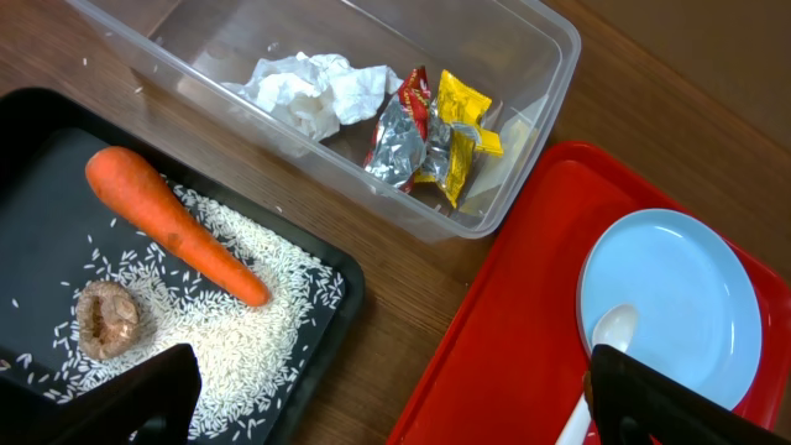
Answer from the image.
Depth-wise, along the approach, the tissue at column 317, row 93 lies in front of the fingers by 225mm.
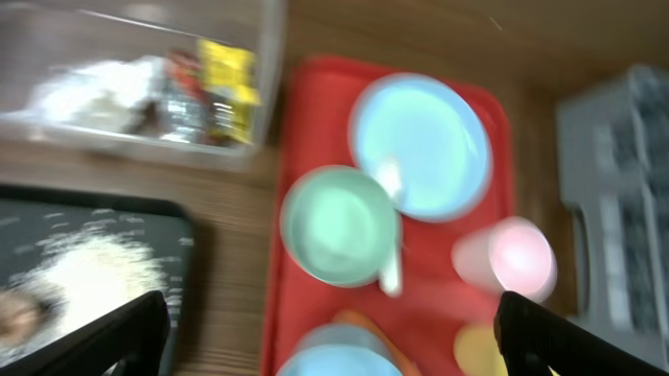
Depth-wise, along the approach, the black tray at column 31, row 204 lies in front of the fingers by 210mm.
